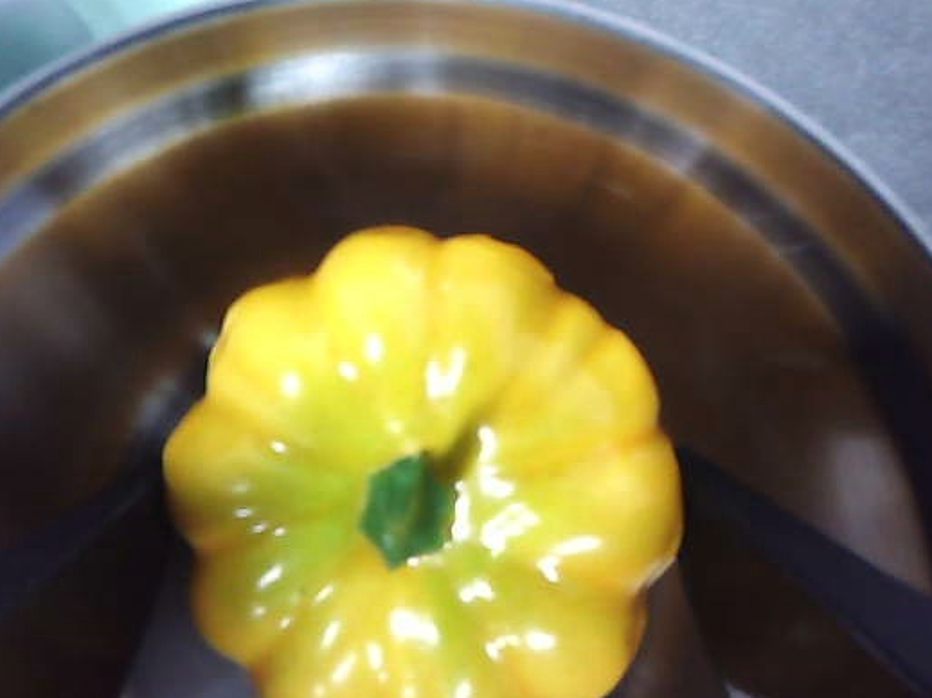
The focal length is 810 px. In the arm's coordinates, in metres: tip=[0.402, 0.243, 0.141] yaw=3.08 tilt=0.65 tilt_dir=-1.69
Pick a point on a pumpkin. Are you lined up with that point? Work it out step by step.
Pumpkin: at (421, 468)
Spot straight below the gripper: (425, 481)
Error right in the image ≈ -0.002 m
Error up in the image ≈ 0.001 m
Image right, in the arm's axes = (cos(yaw), sin(yaw)) = (cos(3.08), sin(3.08)) = (-0.998, 0.062)
Image up, in the arm's axes = (-sin(yaw), cos(yaw)) = (-0.062, -0.998)
Move = error right × image right + error up × image up = -0.002 × (-0.998, 0.062) + 0.001 × (-0.062, -0.998) = (0.002, -0.001) m
Target = tip + move = (0.402, 0.243) + (0.002, -0.001) = (0.404, 0.242) m
Distance to move = √(0.002² + (-0.001)²) = 0.002 m
Lined up (within 0.02 m)? 0.002 < 0.02, so yes
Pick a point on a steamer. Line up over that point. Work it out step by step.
Steamer: at (44, 292)
Spot straight below the gripper: (425, 481)
Error right in the image ≈ -0.054 m
Error up in the image ≈ 0.025 m
Image right, in the arm's axes = (cos(yaw), sin(yaw)) = (cos(3.08), sin(3.08)) = (-0.998, 0.062)
Image up, in the arm's axes = (-sin(yaw), cos(yaw)) = (-0.062, -0.998)
Move = error right × image right + error up × image up = -0.054 × (-0.998, 0.062) + 0.025 × (-0.062, -0.998) = (0.052, -0.028) m
Target = tip + move = (0.402, 0.243) + (0.052, -0.028) = (0.454, 0.215) m
Distance to move = √(0.052² + (-0.028)²) = 0.059 m
Lined up already (within 0.02 m)? 0.059 ≥ 0.02, so no
